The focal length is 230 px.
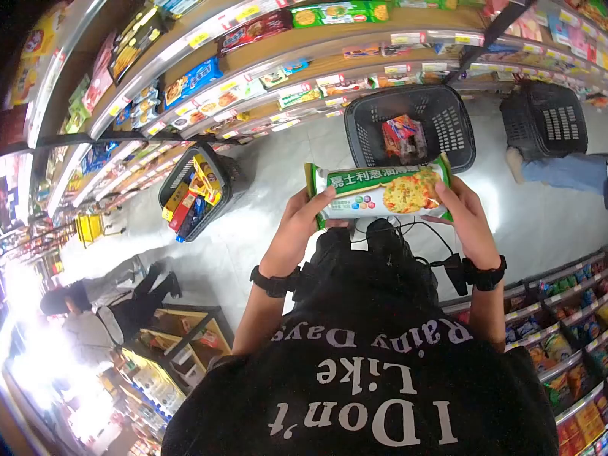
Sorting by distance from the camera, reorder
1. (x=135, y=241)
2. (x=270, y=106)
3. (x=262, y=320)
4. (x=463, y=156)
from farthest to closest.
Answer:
(x=135, y=241) → (x=270, y=106) → (x=463, y=156) → (x=262, y=320)

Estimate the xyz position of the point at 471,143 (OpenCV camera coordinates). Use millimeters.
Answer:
(679, -356, 733)

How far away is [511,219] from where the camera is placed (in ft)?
3.727

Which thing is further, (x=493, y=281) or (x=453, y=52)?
(x=453, y=52)

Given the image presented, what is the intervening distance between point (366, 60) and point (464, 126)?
1.583 ft

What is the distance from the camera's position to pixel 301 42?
47.7 centimetres

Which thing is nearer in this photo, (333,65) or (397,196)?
(397,196)

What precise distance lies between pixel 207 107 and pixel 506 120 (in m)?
1.549

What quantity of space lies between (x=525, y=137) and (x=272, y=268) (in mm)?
1498

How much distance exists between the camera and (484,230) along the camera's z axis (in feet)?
0.831

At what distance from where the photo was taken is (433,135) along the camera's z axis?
41.99 inches

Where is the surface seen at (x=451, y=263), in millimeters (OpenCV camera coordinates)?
(221, 54, 299)

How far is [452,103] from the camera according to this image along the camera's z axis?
2.444 feet

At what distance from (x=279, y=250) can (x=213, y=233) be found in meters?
1.370

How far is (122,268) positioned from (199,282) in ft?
3.558

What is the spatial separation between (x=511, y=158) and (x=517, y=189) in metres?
0.201

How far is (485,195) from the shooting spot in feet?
4.316

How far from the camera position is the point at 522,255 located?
1109 mm

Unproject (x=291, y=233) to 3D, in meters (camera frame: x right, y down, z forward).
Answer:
(-0.017, 0.008, 0.317)

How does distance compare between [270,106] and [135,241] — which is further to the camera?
[135,241]

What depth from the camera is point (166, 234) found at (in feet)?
6.232

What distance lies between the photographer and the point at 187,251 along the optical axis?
1782mm

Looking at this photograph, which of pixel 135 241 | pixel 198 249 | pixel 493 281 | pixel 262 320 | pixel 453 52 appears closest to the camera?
pixel 493 281
